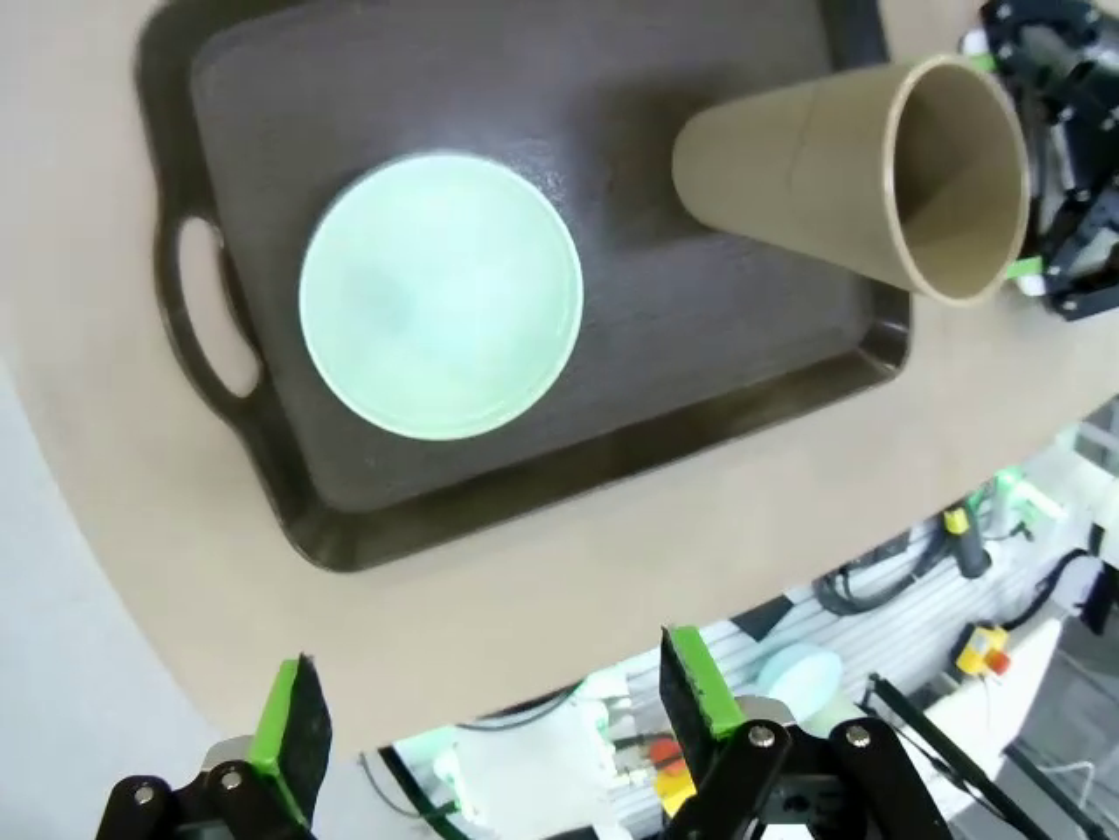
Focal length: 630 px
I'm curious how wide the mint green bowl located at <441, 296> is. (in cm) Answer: Around 11.5 centimeters across.
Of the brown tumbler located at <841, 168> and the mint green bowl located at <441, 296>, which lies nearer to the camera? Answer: The brown tumbler is in front.
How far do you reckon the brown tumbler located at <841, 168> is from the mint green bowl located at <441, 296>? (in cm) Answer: Somewhere around 17.4 centimeters.
